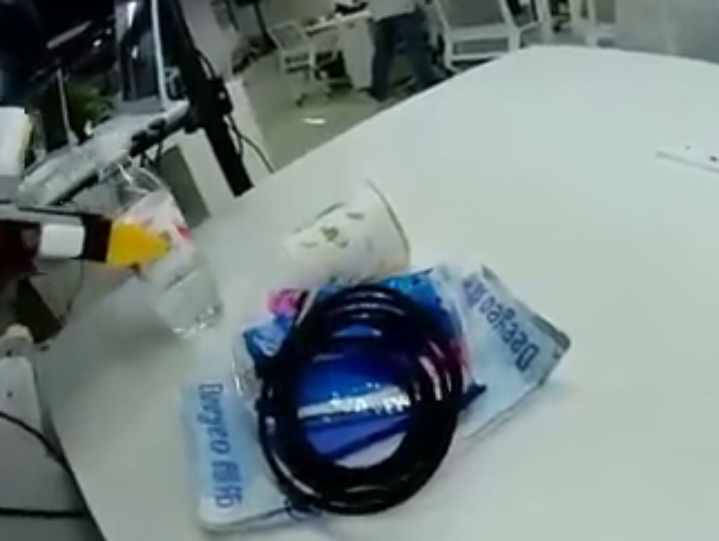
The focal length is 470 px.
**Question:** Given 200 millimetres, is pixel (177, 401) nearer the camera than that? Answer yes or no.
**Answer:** no

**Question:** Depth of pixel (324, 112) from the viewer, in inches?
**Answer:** approx. 158 inches

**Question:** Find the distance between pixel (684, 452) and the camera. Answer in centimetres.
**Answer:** approx. 17 centimetres

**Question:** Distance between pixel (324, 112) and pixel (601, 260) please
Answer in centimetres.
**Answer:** approx. 398 centimetres

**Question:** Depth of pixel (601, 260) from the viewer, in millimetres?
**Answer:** approx. 308 millimetres

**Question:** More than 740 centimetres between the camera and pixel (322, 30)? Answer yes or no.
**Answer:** no

